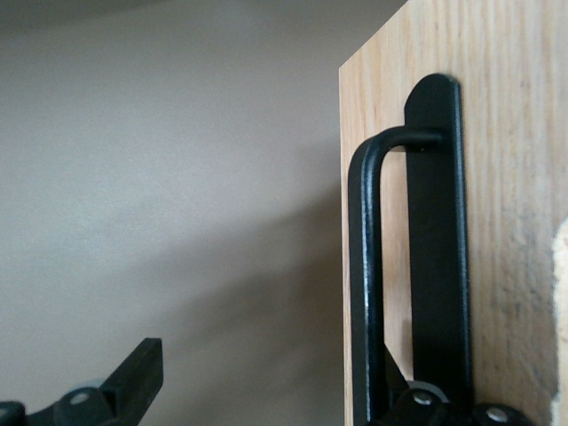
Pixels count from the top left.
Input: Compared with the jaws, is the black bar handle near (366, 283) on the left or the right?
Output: Right, judging by the image.
